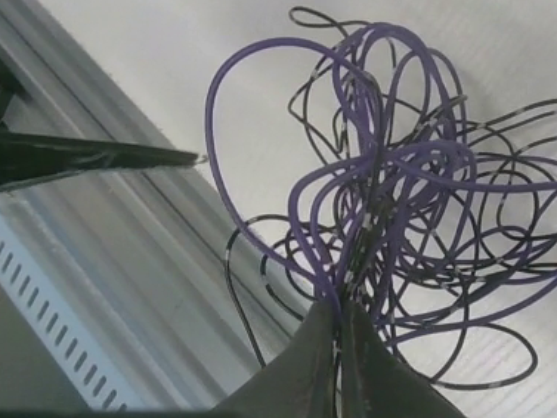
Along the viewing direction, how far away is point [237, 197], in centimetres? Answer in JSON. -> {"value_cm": 30.9}
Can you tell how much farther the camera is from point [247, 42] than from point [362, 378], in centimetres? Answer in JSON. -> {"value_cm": 21.2}
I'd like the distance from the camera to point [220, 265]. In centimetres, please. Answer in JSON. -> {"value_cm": 31.6}
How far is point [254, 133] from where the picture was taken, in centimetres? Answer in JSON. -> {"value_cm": 30.2}
